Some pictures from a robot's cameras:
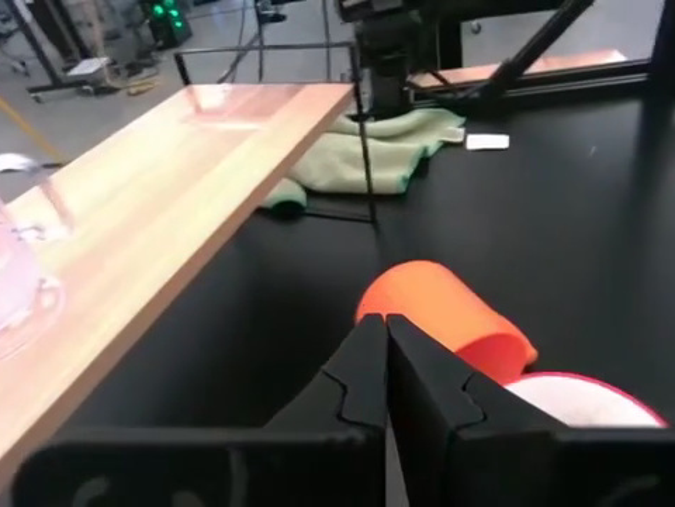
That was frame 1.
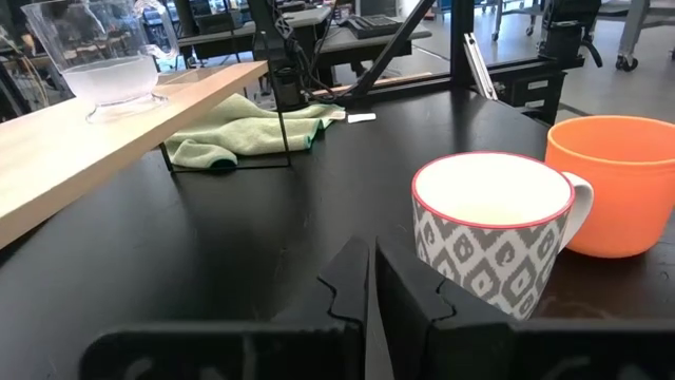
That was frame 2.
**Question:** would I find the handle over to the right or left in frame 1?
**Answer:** left

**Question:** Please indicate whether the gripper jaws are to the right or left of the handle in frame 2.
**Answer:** left

